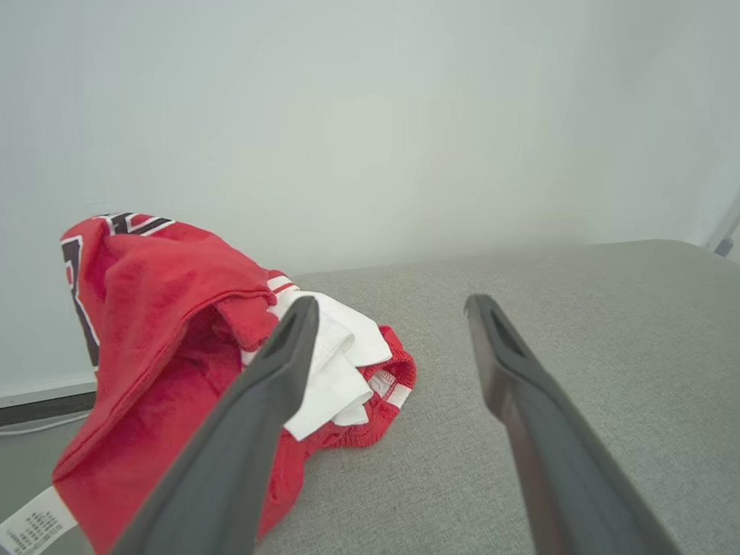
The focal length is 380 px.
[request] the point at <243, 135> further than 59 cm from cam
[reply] no
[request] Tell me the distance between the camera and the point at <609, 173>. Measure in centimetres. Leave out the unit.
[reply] 59.0
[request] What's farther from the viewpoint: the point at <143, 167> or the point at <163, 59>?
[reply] point at <143, 167>
